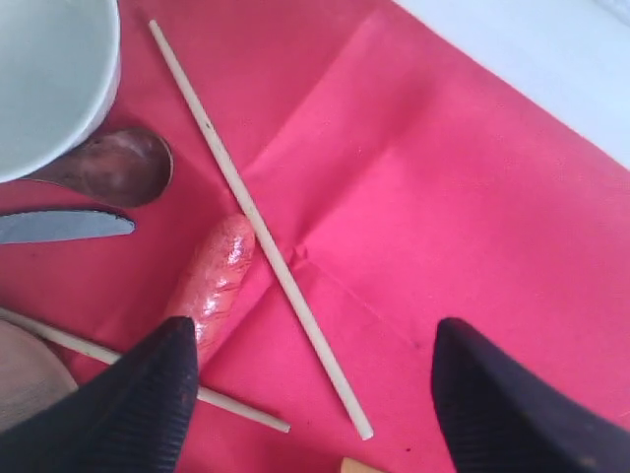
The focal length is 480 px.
> What is the depth gap between the gripper fingertips and the red sausage near [209, 285], along the approach direction only?
10cm
> What forward distance along the gripper's pointing direction separates the fingertips from the gripped chopstick near [302, 310]?
11cm
> Is the arm lined up on the red sausage near [209, 285], give or take 4cm?
nope
> Gripper aimed at the gripped chopstick near [302, 310], within 3cm?
nope
